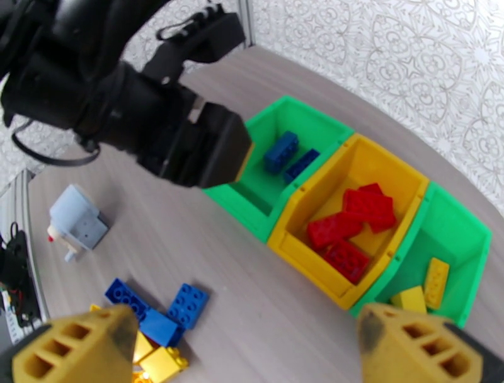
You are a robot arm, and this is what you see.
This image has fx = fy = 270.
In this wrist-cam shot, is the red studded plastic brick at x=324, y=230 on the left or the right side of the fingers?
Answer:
Right.
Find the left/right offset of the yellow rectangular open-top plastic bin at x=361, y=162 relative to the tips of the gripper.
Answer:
Right by 6 in.
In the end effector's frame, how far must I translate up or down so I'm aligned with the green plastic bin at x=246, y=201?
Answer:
Down by 3 in.
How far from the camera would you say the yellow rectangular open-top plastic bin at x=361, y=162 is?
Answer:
Approximately 13 in.
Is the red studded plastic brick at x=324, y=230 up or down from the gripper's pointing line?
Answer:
Down.
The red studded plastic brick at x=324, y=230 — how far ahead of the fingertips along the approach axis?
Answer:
Approximately 8 in.
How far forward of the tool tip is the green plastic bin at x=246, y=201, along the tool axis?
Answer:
Approximately 9 in.
